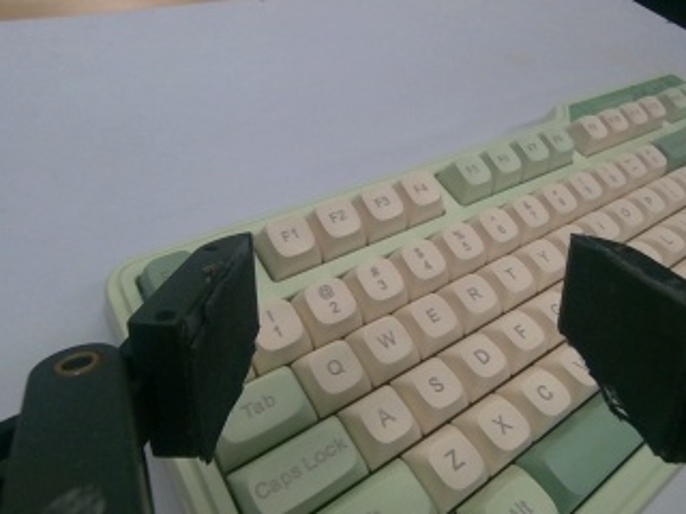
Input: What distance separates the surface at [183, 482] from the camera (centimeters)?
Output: The surface at [183, 482] sits about 11.6cm away.
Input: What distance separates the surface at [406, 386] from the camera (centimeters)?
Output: The surface at [406, 386] sits about 13.3cm away.
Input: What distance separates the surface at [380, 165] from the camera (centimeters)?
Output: The surface at [380, 165] sits about 24.6cm away.
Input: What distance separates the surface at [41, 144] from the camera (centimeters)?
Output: The surface at [41, 144] sits about 22.0cm away.
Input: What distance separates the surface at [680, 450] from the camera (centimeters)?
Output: The surface at [680, 450] sits about 7.0cm away.
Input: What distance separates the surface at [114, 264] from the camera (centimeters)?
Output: The surface at [114, 264] sits about 18.4cm away.
